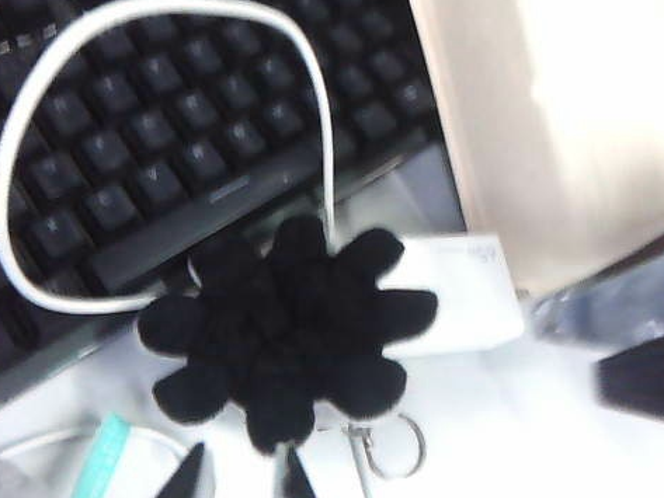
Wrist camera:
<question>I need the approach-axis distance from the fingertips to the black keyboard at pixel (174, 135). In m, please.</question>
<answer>0.153m.</answer>
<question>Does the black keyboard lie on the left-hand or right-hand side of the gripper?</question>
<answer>Left.</answer>
